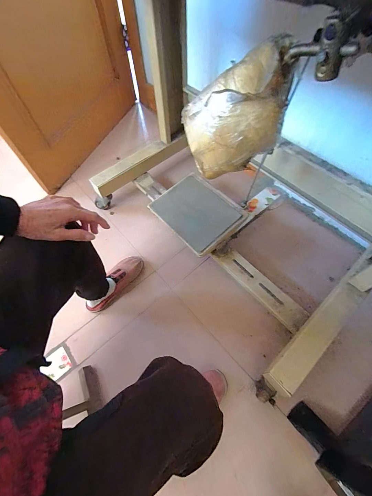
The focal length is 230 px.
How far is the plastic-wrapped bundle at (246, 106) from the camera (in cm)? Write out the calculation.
Edge pixels: (189, 147), (297, 62)
Real size ≈ 18.3 cm
Apparent size = √((297 − 189)² + (147 − 62)²) = 137 px
Depth = focal length × real size ÷ apparent size = 230 × 18.3 ÷ 137 = 30.7 cm
